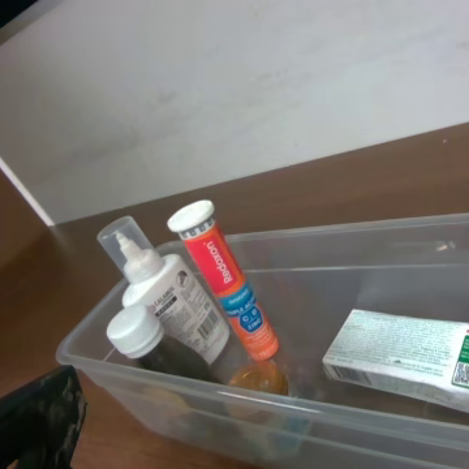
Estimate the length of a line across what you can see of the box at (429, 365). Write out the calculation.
Physical span ≈ 4.9 cm
Edge pixels: (422, 400), (440, 321)
Apparent span = √((440 − 422)² + (400 − 321)²) = 81 px
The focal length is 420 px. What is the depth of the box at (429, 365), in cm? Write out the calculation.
Depth = focal length × physical span ÷ apparent span = 420 × 4.9 ÷ 81 = 25.4 cm
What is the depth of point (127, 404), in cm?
30.4
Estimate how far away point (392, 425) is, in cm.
15.7
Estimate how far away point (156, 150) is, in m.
0.790
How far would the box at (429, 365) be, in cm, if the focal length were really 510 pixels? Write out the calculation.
Depth = focal length × physical span ÷ apparent span = 510 × 4.9 ÷ 81 = 30.9 cm
